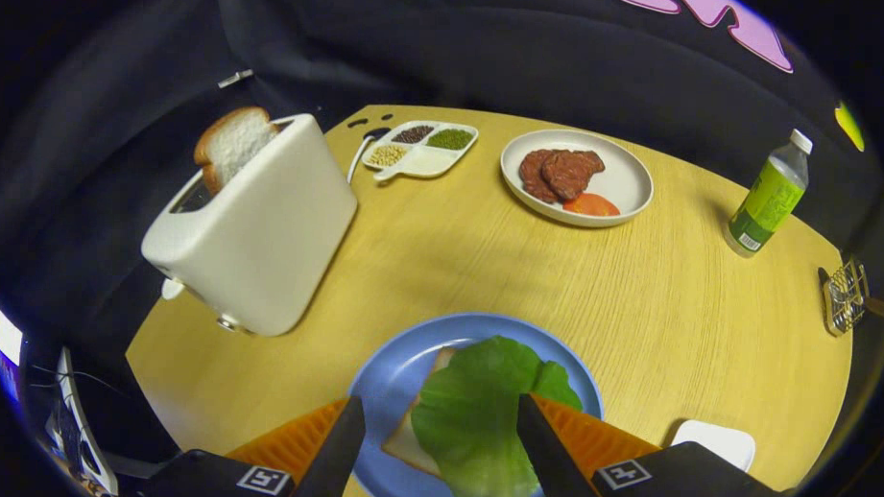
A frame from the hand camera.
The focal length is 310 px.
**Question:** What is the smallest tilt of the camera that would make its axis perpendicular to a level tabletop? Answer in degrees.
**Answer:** Approx. 39°.

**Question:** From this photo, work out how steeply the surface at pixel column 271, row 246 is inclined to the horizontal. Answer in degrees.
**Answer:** Approx. 87°.

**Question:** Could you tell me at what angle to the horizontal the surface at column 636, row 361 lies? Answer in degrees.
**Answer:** Approx. 0°.

